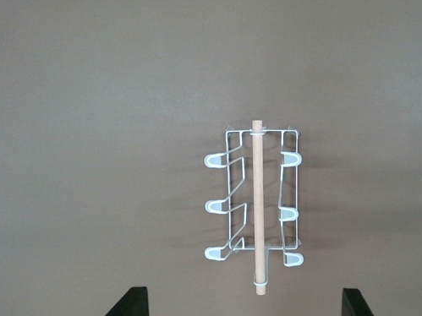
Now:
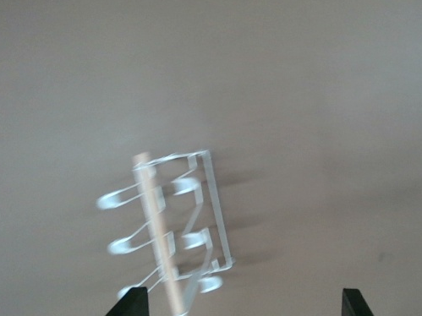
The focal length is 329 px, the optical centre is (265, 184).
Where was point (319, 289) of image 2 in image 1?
[377, 286]
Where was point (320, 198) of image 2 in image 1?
[398, 198]
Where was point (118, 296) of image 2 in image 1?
[184, 254]
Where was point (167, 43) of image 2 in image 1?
[280, 17]
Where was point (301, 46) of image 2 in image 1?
[412, 42]
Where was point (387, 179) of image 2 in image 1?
out of view
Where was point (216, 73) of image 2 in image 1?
[322, 56]
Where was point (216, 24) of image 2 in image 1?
[333, 7]
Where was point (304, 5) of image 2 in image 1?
out of view
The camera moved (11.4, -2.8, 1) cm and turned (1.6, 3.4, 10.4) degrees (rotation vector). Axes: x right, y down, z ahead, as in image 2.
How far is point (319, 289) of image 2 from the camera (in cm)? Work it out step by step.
Match in image 1: (377, 286)
Lens distortion: small
With the camera's turn undone = (377, 286) rotated by (-1.6, -3.4, -10.4) degrees = (374, 274)
Disparity in x = 374 − 319 = 55 px
Pixels from centre = 374 − 265 = 109 px
Depth = (focal length × move right − pixels from centre × move ahead) ÷ disparity = (329 × 11.4 − 109 × 1) ÷ 55 = (3750.6 − 109) ÷ 55 = 3641.6 ÷ 55 = 66.2 cm
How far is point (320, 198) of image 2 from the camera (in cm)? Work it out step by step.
Match in image 1: (398, 198)
Lens distortion: small
With the camera's turn undone = (398, 198) rotated by (-1.6, -3.4, -10.4) degrees = (377, 185)
Disparity in x = 377 − 320 = 57 px
Pixels from centre = 377 − 265 = 112 px
Depth = (focal length × move right − pixels from centre × move ahead) ÷ disparity = (329 × 11.4 − 112 × 1) ÷ 57 = (3750.6 − 112) ÷ 57 = 3638.6 ÷ 57 = 63.8 cm
